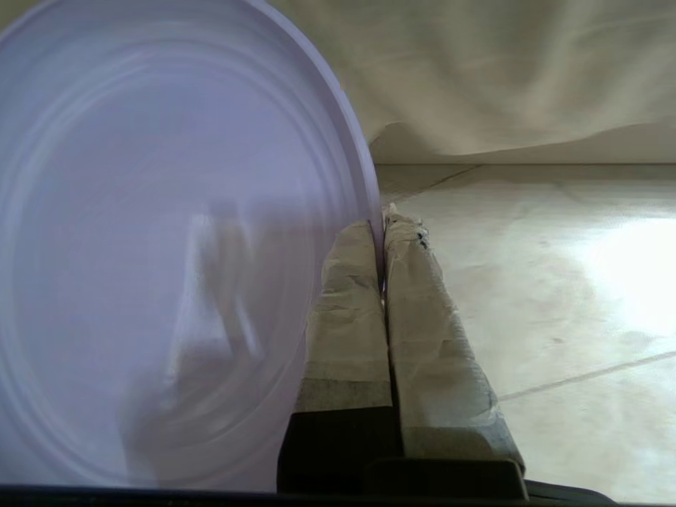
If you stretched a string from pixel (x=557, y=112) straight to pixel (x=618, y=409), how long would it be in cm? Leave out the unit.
47.4
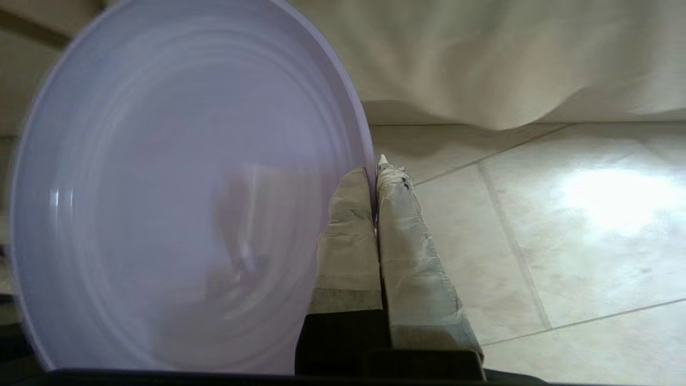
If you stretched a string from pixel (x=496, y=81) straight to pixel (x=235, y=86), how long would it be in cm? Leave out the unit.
23.1
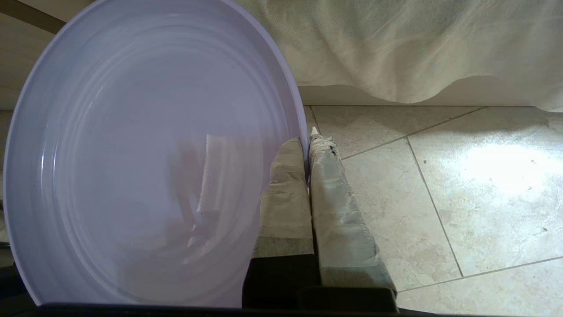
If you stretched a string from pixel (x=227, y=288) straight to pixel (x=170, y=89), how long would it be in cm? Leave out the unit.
12.0
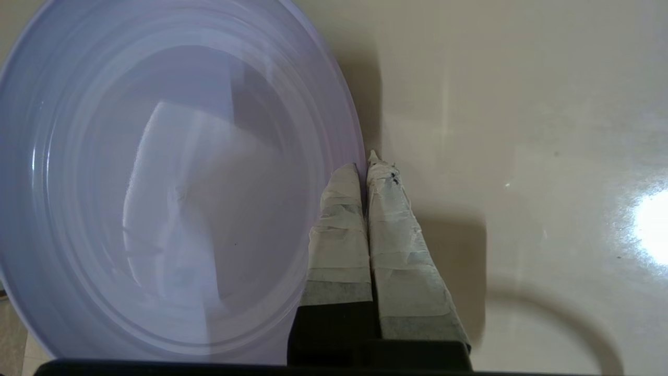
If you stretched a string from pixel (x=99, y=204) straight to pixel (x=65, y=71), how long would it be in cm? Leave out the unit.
7.1
